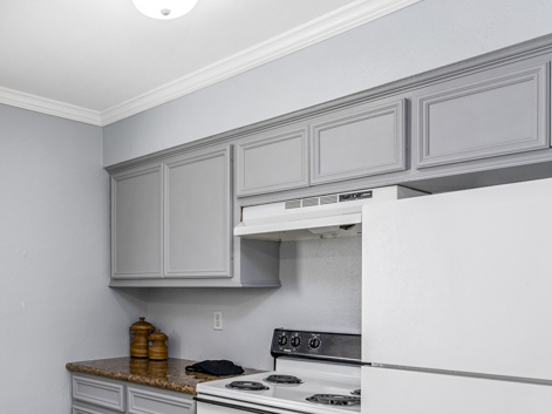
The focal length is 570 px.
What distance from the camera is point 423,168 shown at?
2337 mm

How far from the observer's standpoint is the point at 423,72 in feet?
7.74

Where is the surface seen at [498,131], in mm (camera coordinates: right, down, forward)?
(704, -225, 2198)

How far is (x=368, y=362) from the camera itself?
1896 millimetres

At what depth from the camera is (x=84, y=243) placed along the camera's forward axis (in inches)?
134

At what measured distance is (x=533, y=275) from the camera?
1.67 m

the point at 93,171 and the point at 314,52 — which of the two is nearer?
the point at 314,52

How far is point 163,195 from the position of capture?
3.26m

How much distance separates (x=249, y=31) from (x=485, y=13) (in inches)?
36.6

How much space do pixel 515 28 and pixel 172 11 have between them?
1133 millimetres

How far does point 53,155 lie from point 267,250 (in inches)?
55.6

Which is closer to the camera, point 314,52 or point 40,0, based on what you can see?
point 40,0

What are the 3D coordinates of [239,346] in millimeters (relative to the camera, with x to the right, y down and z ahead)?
(-215, 785, 3155)

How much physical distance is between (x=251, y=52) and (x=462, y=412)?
1881mm

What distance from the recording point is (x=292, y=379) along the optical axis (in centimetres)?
265

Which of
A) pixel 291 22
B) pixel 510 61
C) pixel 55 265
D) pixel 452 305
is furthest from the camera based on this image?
pixel 55 265

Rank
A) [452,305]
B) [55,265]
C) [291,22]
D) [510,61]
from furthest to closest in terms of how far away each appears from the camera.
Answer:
[55,265] > [291,22] > [510,61] > [452,305]

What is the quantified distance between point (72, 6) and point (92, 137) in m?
1.34

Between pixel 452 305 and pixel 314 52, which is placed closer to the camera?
pixel 452 305

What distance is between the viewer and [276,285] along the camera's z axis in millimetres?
3033

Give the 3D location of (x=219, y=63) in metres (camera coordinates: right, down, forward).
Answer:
(-0.32, -0.70, 3.01)

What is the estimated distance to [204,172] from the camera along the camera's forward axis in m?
3.09

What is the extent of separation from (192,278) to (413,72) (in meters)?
1.43
